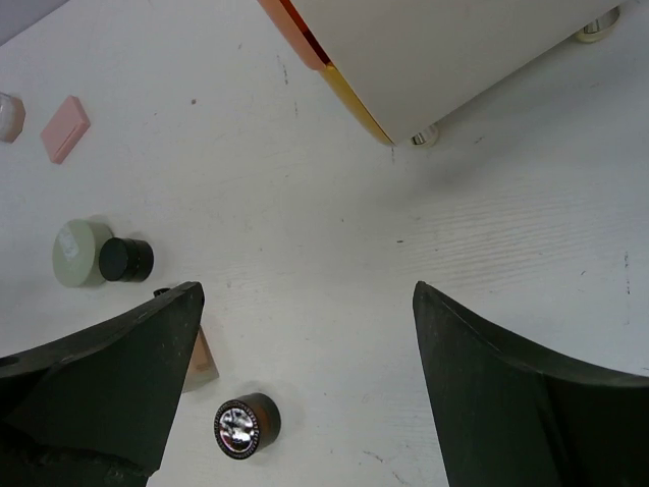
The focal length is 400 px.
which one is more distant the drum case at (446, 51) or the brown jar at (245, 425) the brown jar
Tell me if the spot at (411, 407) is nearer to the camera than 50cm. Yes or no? yes
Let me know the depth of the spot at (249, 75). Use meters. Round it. 0.39m
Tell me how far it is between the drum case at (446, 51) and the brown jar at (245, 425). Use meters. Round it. 0.29m
